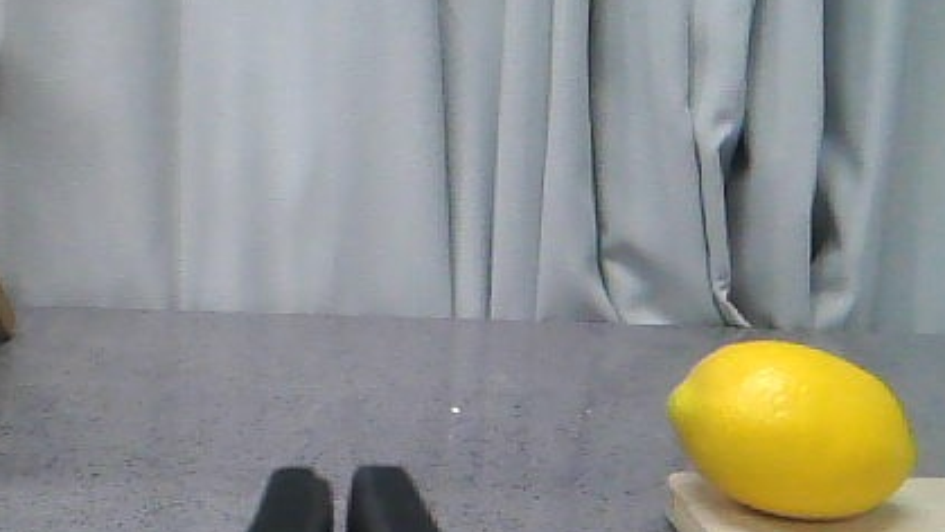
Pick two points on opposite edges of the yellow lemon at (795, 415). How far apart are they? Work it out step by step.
Real size ≈ 6.2 cm
Edge pixels: (771, 512), (812, 348)
Apparent size = sqrt((812 - 771)^2 + (512 - 348)^2) = 169 px
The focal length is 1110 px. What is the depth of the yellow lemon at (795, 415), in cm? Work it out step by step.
Distance = focal length * real size / apparent size = 1110 * 6.2 / 169 = 40.7 cm
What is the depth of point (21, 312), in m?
0.764
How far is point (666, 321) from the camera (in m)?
0.792
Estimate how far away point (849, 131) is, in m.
0.765
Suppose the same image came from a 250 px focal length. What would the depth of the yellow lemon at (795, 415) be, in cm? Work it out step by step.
Distance = focal length * real size / apparent size = 250 * 6.2 / 169 = 9.2 cm
